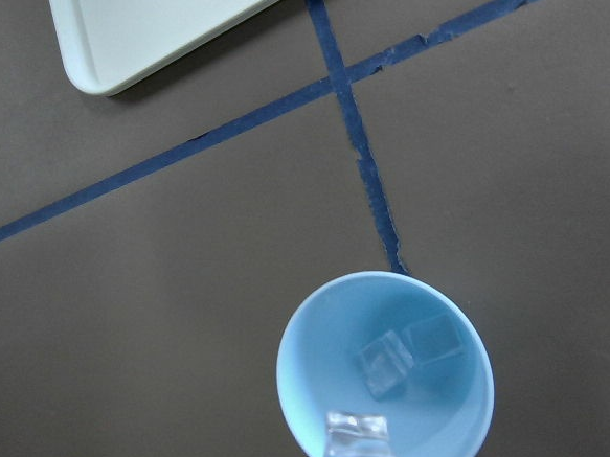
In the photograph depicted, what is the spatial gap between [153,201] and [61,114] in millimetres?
106

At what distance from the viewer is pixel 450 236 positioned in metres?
0.242

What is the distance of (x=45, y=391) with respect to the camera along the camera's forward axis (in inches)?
13.25

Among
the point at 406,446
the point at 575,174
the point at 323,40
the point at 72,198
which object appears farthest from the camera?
the point at 72,198

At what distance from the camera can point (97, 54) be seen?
0.337m

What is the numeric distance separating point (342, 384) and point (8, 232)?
0.932ft

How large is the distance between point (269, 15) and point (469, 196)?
0.523ft

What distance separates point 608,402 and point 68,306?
1.058 feet

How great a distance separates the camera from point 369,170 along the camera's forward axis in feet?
0.854

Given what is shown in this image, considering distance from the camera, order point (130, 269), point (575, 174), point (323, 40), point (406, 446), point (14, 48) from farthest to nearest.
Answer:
point (14, 48)
point (130, 269)
point (323, 40)
point (575, 174)
point (406, 446)

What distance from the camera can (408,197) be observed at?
0.252 meters

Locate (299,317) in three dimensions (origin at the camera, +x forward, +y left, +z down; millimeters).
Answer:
(184, 2, 34)

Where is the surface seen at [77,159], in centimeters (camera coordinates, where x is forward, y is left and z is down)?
(33.9, 15.8, -4.8)

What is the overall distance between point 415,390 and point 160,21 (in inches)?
10.73

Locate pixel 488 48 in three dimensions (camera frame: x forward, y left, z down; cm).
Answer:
(24.2, -9.2, -9.0)

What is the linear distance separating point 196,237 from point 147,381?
0.317 feet

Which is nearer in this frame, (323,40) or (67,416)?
(323,40)

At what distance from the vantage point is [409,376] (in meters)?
0.231

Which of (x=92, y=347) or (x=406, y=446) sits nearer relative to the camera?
(x=406, y=446)

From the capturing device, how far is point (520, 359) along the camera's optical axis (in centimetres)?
22.7

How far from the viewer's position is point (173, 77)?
0.313 meters

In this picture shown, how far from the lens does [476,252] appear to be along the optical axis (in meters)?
0.237

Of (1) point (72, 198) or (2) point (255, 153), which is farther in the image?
(1) point (72, 198)
